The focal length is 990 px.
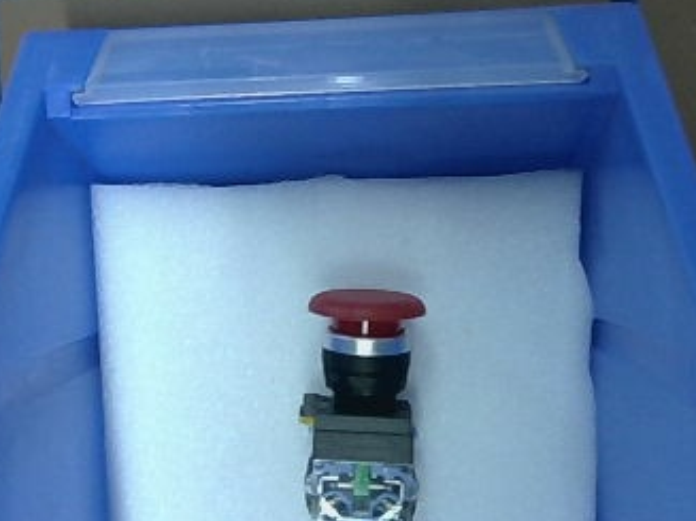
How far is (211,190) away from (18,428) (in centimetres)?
10.9

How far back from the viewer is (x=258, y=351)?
1.129 ft

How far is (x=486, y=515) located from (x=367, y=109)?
0.484 ft

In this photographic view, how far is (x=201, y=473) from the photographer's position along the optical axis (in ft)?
1.138

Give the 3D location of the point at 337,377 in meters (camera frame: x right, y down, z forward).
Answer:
(-0.003, 0.038, 0.316)

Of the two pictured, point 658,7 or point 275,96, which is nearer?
point 275,96

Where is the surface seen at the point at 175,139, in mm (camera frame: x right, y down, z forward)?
(-56, -39, 321)

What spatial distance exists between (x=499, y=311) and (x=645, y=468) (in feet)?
0.258

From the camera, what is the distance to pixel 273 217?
0.342m

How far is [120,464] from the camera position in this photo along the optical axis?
34.7cm

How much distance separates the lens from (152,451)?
0.347m

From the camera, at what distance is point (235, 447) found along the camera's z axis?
0.346 m

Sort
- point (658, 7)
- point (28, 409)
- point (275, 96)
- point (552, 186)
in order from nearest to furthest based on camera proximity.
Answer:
point (28, 409), point (275, 96), point (552, 186), point (658, 7)

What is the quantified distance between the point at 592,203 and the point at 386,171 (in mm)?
70

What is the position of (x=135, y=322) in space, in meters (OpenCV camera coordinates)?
(-0.075, 0.022, 0.344)

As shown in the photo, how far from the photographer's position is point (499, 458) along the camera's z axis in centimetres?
34.3

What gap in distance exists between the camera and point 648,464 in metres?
0.283

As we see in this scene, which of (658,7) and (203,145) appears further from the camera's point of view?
(658,7)

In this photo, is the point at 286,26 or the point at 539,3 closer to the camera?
the point at 286,26

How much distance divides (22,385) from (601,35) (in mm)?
203

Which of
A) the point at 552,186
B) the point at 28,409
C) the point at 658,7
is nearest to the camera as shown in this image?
the point at 28,409

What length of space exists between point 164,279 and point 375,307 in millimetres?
80

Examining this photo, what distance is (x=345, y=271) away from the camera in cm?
34.2
